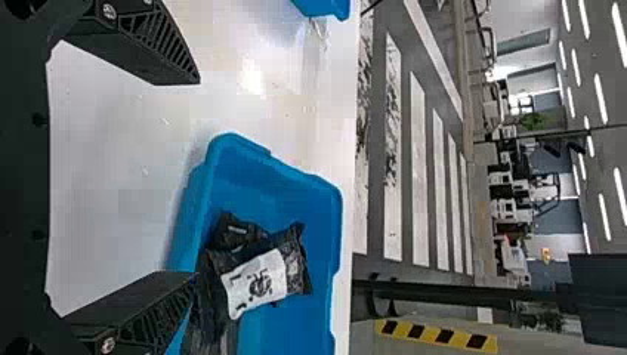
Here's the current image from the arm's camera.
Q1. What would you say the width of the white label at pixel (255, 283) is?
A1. 6.3 centimetres

